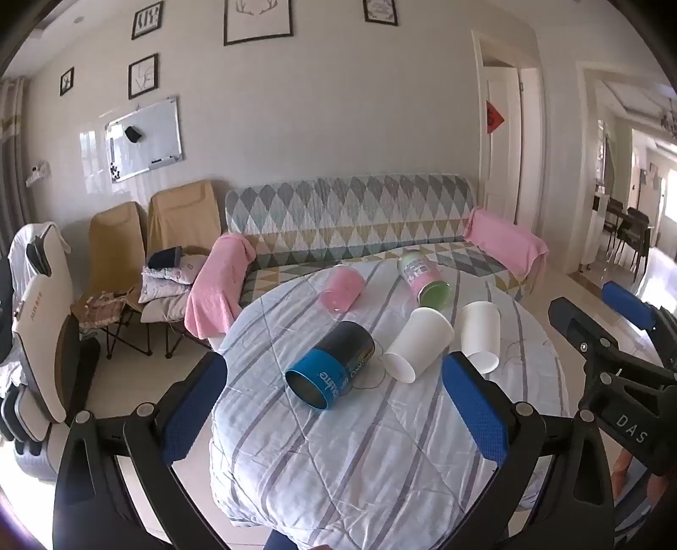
nearest to cam (the blue cup at pixel (x=332, y=366)|the striped quilt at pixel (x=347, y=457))	the striped quilt
the pink cup at pixel (x=342, y=289) width	6 cm
the pink-and-green cup at pixel (x=423, y=277) distance to camera	43 cm
distance from the striped quilt to the pink-and-green cup at pixel (x=423, y=277)	31 cm
